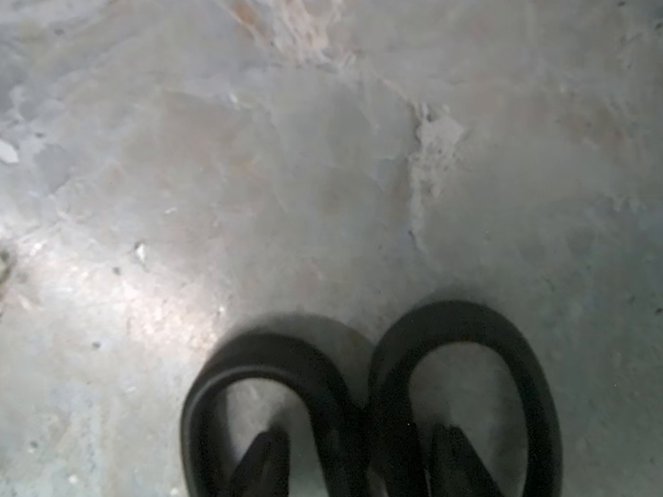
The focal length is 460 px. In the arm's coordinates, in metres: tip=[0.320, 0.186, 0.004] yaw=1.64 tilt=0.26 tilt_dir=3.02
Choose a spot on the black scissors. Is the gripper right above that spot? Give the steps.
Black scissors: at (458, 318)
Spot straight below the gripper: (352, 454)
Gap right in the picture ≈ 0.020 m
Gap up in the picture ≈ 0.029 m
Picture right, in the arm's axes = (cos(yaw), sin(yaw)) = (cos(1.64), sin(1.64)) = (-0.069, 0.998)
Picture up, in the arm's axes = (-sin(yaw), cos(yaw)) = (-0.998, -0.069)
Move = gap right × picture right + gap up × picture up = 0.020 × (-0.069, 0.998) + 0.029 × (-0.998, -0.069) = (-0.030, 0.018) m
Target = tip + move = (0.320, 0.186) + (-0.030, 0.018) = (0.290, 0.204) m
Distance to move = √((-0.030)² + 0.018²) = 0.035 m
Lined up (within 0.02 m)? 0.035 ≥ 0.02, so no
